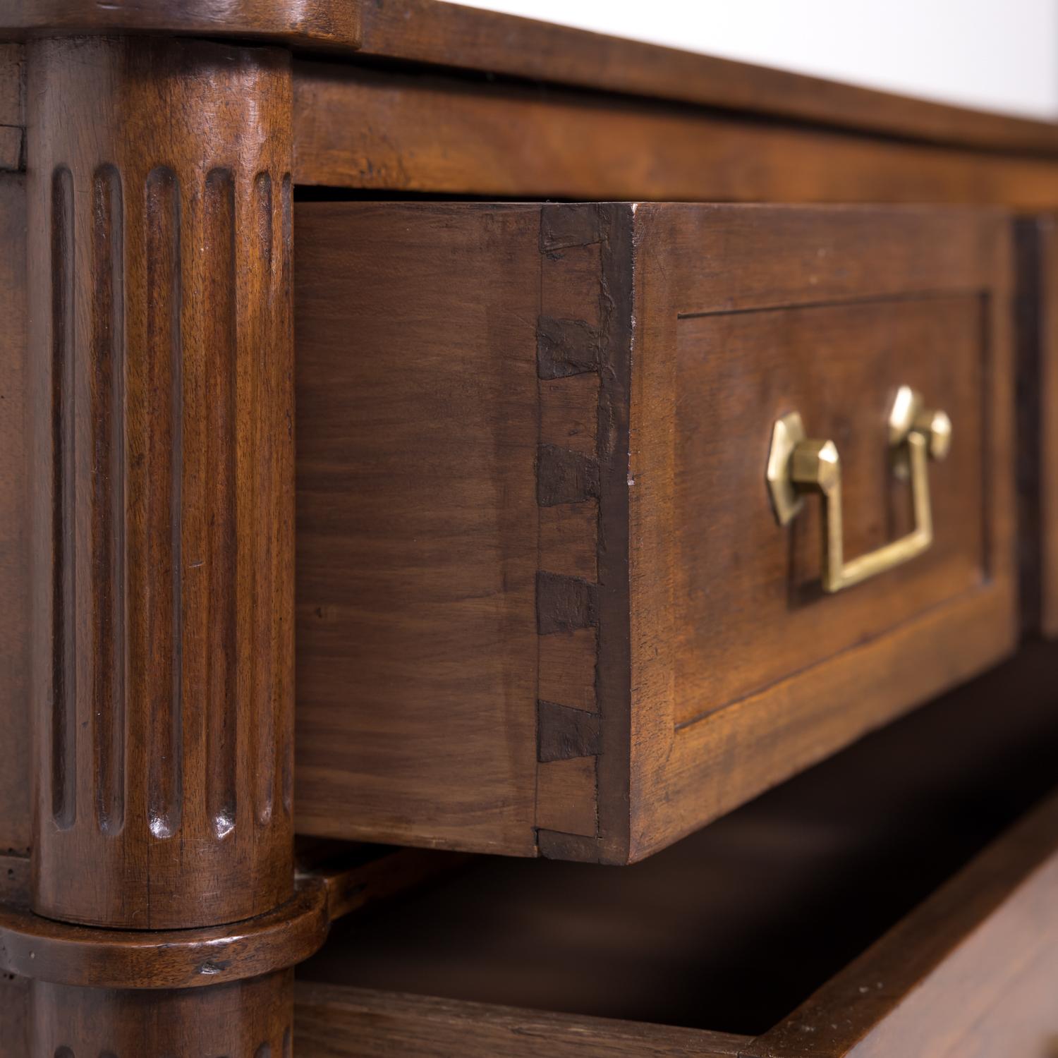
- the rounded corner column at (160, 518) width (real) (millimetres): 61
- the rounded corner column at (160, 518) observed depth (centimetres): 61.0
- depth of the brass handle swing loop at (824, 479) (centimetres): 69.5
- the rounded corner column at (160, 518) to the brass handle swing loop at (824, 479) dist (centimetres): 18.6
